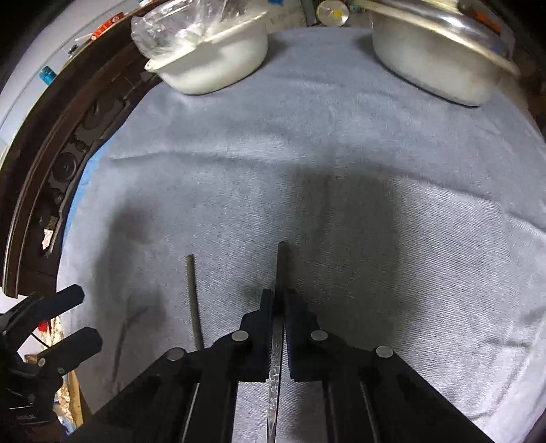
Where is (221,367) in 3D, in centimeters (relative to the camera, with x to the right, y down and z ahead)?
(-1.9, 4.3, 6.0)

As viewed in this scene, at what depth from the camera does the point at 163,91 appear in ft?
0.878

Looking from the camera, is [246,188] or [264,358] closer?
[264,358]

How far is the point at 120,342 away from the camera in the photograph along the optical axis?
0.454ft

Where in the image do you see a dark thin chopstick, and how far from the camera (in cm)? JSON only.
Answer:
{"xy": [280, 262], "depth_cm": 12.6}

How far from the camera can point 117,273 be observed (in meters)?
0.161

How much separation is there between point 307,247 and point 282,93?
0.546 feet

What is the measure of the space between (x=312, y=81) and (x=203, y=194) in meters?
0.169

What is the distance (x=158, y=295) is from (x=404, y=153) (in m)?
0.220

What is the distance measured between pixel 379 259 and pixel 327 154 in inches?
3.31

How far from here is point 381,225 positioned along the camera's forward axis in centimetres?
11.8

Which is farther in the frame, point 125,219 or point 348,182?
point 125,219

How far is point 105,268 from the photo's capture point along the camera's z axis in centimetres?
16.8

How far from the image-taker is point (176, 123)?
8.17 inches

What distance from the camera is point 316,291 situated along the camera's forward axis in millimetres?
117

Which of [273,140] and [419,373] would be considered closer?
[419,373]

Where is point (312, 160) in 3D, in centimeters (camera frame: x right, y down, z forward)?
(2.6, -5.9, 14.4)

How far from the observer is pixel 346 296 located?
11.2 centimetres
